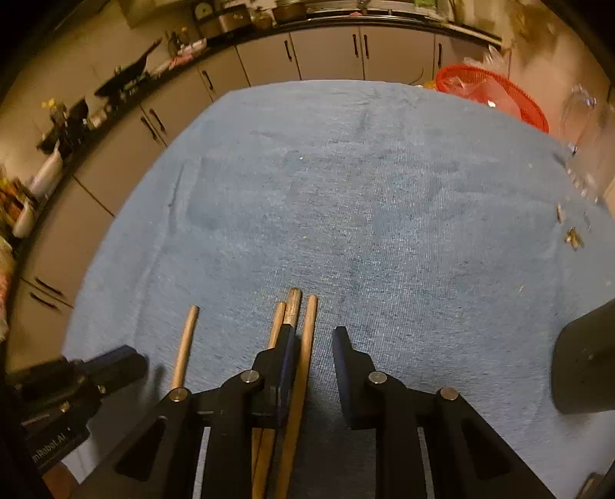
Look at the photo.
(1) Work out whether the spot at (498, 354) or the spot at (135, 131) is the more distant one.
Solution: The spot at (135, 131).
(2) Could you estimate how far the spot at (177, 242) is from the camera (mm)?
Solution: 181 millimetres.
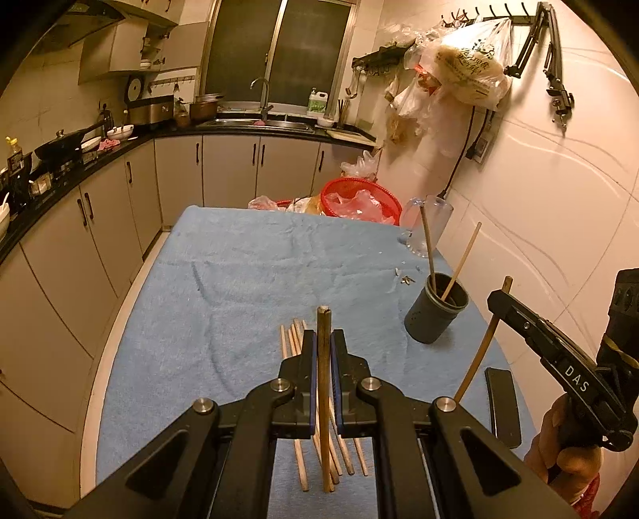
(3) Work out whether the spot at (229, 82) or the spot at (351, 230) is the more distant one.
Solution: The spot at (229, 82).
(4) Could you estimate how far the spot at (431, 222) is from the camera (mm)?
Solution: 552 millimetres.
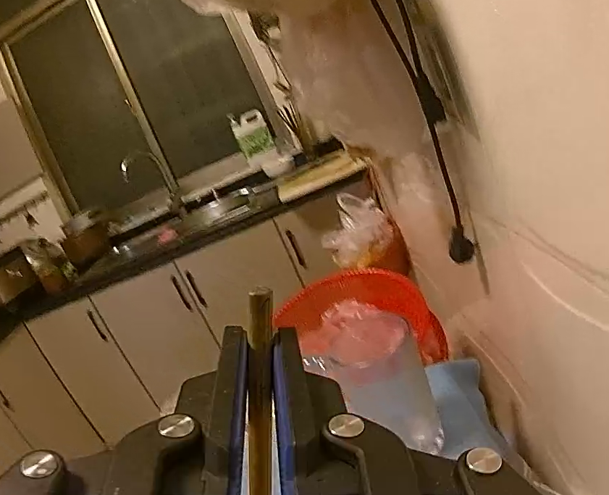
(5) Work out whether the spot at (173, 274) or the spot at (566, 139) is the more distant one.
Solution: The spot at (173, 274).
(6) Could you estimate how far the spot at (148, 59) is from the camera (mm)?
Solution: 1829 millimetres.
